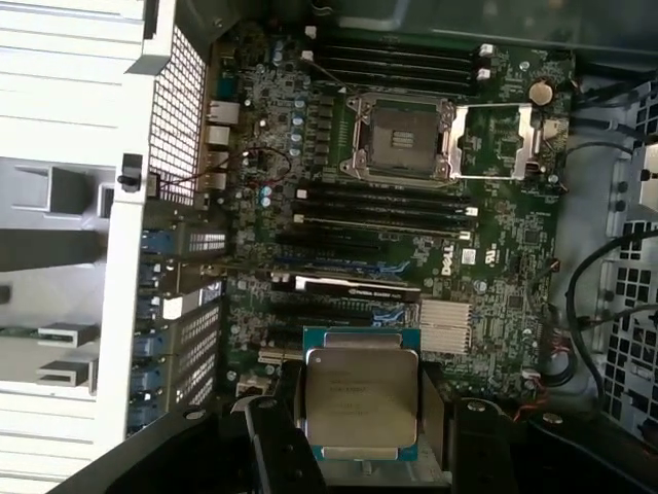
Prompt: The surface at [97, 122]: how much farther than the cpu located at [361, 399]? (Unit: millimetres) Format: JSON
Response: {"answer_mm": 219}

Prompt: The surface at [192, 42]: how much farther than the surface at [230, 422]? (Unit: millimetres) Format: JSON
Response: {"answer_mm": 176}

Prompt: The surface at [190, 60]: how much farther than the surface at [153, 63]? (Unit: millimetres) Format: JSON
Response: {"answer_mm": 71}

Prompt: The surface at [532, 367]: how much farther than the surface at [297, 438]? (Unit: millimetres) Format: JSON
Response: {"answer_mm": 265}

Prompt: What is the distance between the cpu located at [361, 399] and the surface at [297, 438], measured point to point? (Unit: millimetres) Format: JSON
Response: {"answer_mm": 66}

